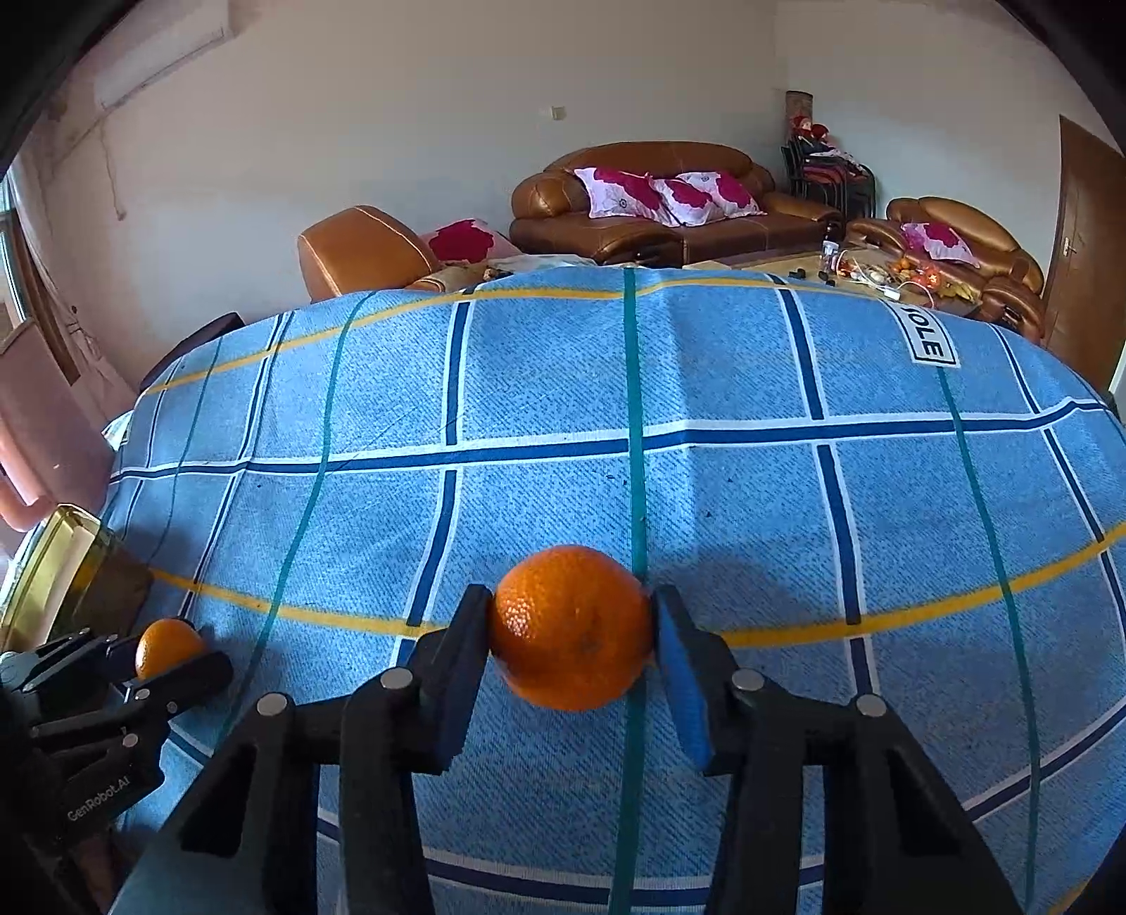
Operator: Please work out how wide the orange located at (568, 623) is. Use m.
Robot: 0.041 metres
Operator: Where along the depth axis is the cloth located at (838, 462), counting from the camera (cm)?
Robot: 14.4 centimetres
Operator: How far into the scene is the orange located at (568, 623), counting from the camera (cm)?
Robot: 9.9 centimetres
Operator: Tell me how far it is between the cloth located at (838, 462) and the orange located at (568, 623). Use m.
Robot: 0.121 metres
